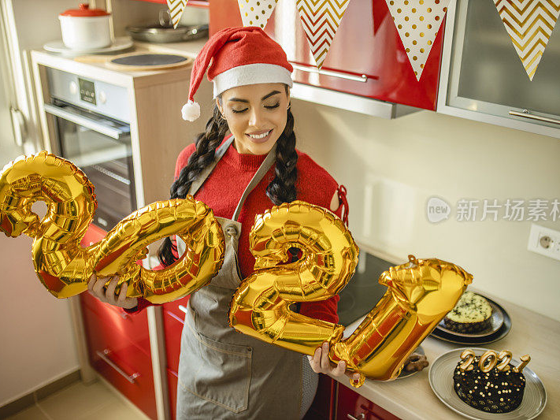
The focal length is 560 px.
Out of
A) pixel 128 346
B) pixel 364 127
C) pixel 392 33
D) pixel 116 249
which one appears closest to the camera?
pixel 116 249

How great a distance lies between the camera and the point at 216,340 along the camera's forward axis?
4.56 ft

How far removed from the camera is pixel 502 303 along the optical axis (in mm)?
1655

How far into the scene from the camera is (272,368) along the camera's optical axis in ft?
4.53

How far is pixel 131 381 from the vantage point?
2.29 metres

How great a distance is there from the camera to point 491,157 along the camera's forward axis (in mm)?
1574

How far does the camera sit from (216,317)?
1368 mm

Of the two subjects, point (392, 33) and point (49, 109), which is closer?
point (392, 33)

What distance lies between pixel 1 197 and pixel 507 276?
135 centimetres

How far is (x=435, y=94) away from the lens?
1.23 metres

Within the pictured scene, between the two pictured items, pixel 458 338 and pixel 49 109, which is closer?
pixel 458 338

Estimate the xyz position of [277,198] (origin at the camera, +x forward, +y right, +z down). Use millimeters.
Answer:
(1240, -5, -24)

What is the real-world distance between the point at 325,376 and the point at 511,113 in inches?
31.8

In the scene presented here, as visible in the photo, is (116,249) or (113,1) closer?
(116,249)

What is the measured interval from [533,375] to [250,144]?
0.87 m

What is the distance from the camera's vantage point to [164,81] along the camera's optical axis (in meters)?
1.72

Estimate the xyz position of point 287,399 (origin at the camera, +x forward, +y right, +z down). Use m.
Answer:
(1.41, 0.02, 0.48)

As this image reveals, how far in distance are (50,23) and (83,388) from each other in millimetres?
1575

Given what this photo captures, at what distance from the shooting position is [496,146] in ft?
5.10

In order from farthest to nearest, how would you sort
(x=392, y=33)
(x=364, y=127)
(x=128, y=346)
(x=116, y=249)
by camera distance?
1. (x=128, y=346)
2. (x=364, y=127)
3. (x=392, y=33)
4. (x=116, y=249)

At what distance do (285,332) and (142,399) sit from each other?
1.50 meters

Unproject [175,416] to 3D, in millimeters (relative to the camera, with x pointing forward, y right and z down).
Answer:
(2167, -405, 798)

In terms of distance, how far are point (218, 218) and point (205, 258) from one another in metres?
0.23
